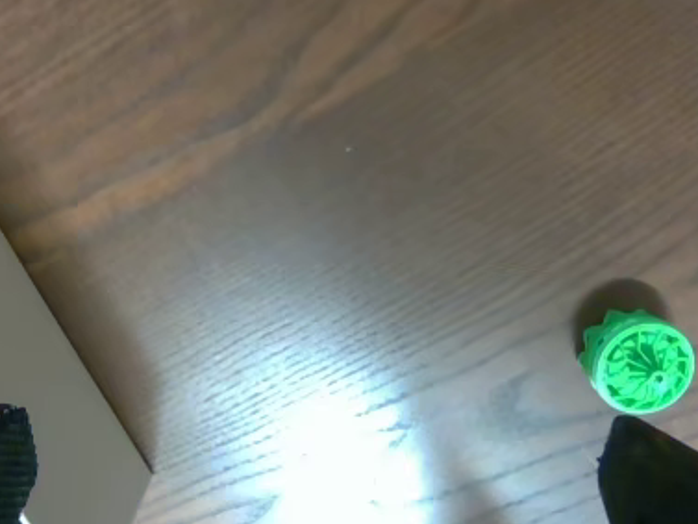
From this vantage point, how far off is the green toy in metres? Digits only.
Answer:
0.307
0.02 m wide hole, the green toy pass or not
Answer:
No.
